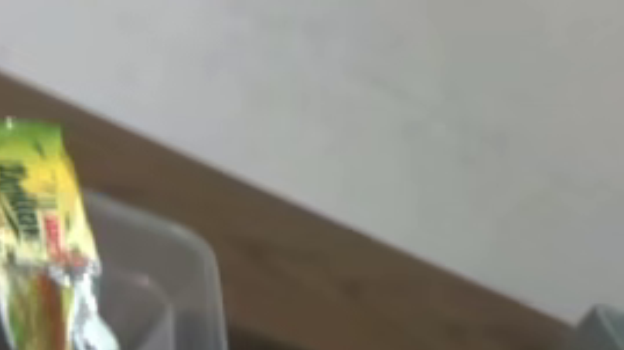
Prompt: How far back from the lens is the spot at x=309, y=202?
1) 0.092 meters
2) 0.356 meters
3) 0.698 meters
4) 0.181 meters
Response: 3)

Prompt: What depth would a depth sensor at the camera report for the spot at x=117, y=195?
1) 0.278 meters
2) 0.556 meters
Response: 2)

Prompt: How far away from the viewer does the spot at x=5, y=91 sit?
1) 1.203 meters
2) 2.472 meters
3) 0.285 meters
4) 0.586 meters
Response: 4)

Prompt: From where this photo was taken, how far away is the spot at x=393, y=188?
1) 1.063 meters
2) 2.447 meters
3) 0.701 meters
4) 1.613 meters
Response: 3)

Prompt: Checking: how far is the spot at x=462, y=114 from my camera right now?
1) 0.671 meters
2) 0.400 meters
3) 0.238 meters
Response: 1)

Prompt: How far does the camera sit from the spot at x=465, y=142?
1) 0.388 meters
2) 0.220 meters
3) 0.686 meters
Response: 3)

